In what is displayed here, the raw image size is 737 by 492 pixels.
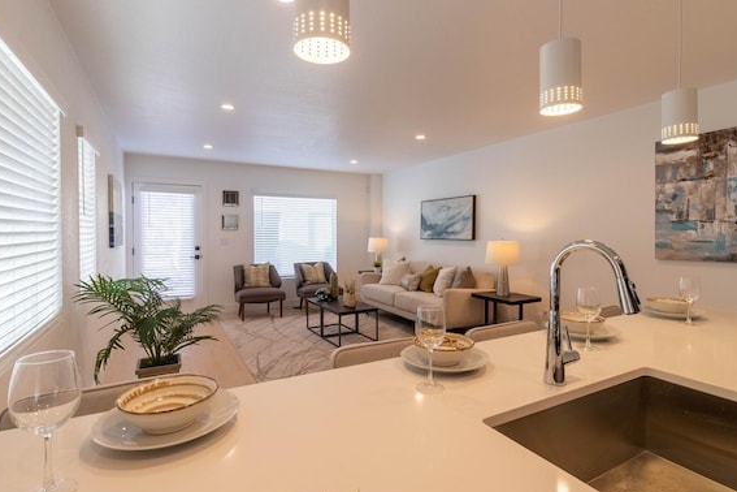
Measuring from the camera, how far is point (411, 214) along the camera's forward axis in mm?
6506

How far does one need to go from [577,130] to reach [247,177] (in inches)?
193

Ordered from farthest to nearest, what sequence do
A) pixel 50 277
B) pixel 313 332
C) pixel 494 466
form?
pixel 313 332, pixel 50 277, pixel 494 466

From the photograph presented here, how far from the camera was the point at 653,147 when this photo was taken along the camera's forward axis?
3243 mm

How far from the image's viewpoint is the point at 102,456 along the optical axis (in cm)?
73

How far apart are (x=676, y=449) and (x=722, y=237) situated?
2.54 m

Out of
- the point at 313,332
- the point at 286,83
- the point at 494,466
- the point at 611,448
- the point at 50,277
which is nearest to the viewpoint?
the point at 494,466

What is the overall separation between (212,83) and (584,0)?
8.36 feet

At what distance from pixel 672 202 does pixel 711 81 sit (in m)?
0.93

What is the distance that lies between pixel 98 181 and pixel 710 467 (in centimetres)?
420

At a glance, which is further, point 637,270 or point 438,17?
point 637,270

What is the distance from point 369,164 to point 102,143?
12.2 ft

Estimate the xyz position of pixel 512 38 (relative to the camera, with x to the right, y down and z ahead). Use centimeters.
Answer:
(86, -123, 224)

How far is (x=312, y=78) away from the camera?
287 centimetres

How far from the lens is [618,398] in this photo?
1.15 meters

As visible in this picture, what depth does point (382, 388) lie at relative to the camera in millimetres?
1031

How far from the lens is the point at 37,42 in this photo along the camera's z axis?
1882 millimetres

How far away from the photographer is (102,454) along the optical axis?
2.40 ft

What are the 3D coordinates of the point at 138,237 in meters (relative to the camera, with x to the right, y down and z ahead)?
(-3.43, -0.13, 5.84)

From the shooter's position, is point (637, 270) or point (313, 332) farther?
point (313, 332)

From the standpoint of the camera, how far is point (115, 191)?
4.11 m

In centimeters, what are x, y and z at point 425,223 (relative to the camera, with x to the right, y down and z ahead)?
(91, -36, 605)

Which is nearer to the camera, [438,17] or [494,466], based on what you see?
[494,466]
